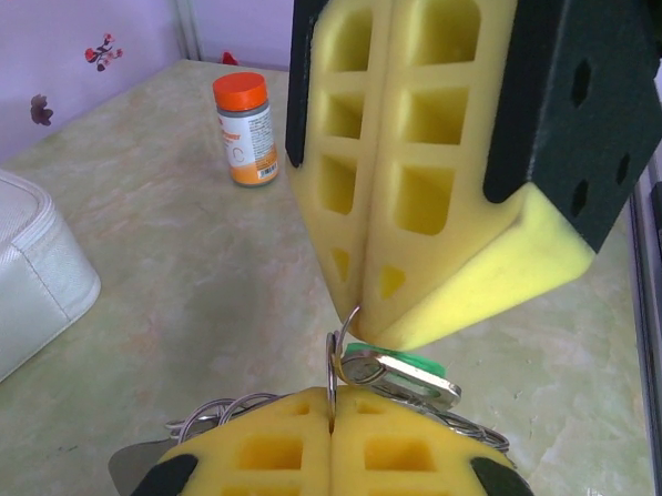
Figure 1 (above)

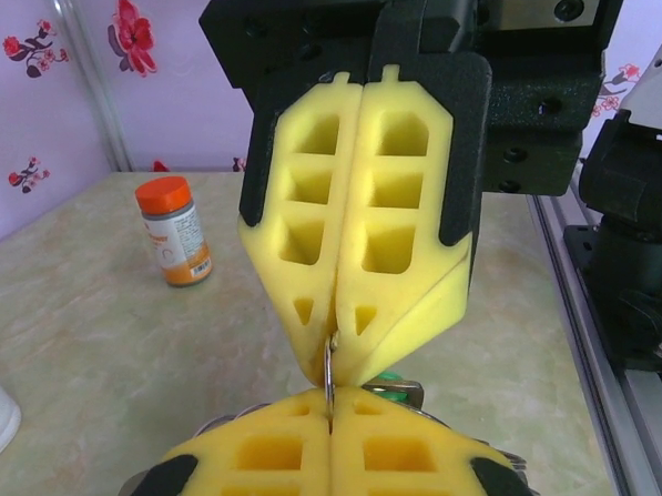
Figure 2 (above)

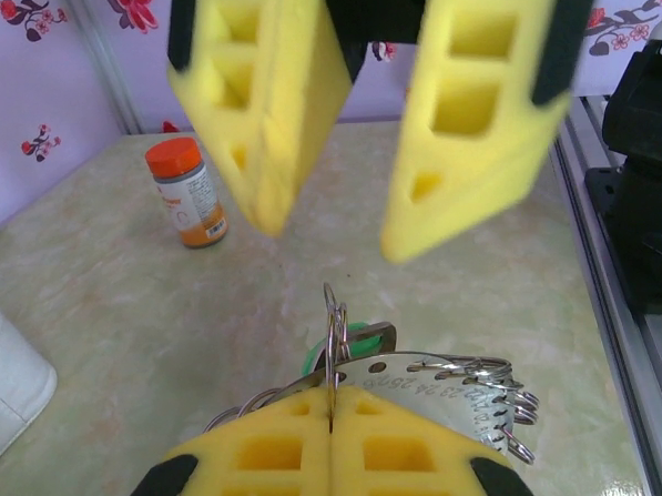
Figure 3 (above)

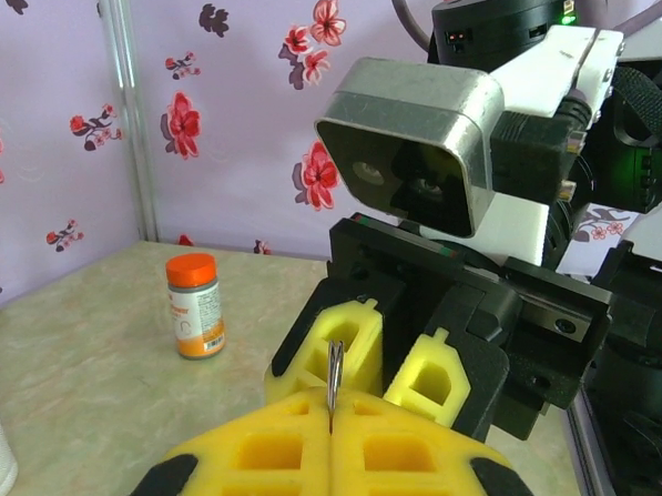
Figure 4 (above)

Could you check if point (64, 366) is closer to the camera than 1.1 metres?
yes
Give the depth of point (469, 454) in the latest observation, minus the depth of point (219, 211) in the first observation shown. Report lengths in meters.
-0.38 metres
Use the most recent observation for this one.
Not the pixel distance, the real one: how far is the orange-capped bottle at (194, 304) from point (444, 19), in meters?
~0.37 metres
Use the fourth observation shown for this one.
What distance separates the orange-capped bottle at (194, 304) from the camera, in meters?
~0.46 metres
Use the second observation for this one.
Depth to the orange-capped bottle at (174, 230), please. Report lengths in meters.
~0.43 metres
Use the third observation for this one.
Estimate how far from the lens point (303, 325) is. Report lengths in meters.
~0.37 metres
